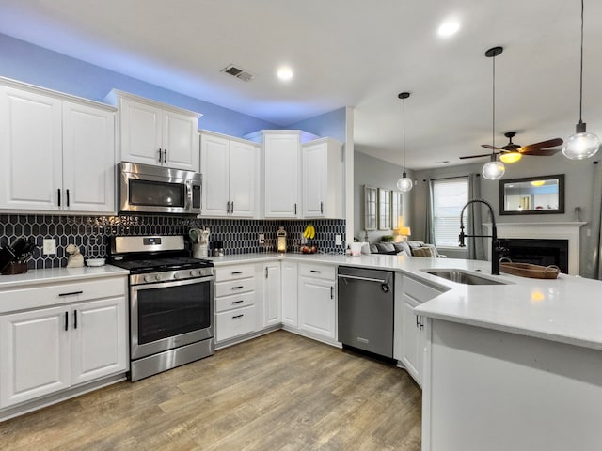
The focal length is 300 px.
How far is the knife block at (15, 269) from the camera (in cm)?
219.9
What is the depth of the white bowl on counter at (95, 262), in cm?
261.7
